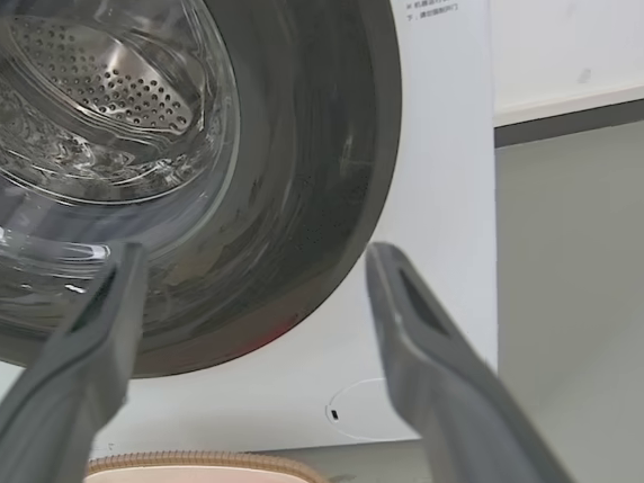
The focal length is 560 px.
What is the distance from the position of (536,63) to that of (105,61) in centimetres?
81.0

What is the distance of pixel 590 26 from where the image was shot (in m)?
0.953

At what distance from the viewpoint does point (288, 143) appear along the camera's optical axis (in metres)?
0.352

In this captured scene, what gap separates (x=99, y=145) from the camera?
1.443 ft

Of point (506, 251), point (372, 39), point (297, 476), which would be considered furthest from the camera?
point (506, 251)

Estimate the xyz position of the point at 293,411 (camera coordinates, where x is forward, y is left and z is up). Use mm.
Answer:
(584, 31, -177)

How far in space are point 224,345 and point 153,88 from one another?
212 millimetres

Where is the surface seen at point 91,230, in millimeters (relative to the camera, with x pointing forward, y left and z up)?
(450, 194, 10)

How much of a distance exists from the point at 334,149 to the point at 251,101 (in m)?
0.060

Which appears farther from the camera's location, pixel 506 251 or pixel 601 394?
pixel 506 251

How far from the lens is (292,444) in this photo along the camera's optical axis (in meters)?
0.624

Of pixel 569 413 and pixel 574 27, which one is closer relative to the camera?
pixel 569 413

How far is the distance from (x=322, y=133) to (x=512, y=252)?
0.591m

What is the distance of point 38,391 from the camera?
0.075 metres

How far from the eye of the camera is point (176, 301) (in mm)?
439

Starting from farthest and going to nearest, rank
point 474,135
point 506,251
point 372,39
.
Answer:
1. point 506,251
2. point 474,135
3. point 372,39

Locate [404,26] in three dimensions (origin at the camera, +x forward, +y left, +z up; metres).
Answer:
(0.337, -0.048, 0.128)

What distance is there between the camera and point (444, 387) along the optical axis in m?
0.084

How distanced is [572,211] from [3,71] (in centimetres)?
80.3

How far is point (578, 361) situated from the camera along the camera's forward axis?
27.22 inches

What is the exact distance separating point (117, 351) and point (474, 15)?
0.313 meters

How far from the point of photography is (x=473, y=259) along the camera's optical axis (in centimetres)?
45.2
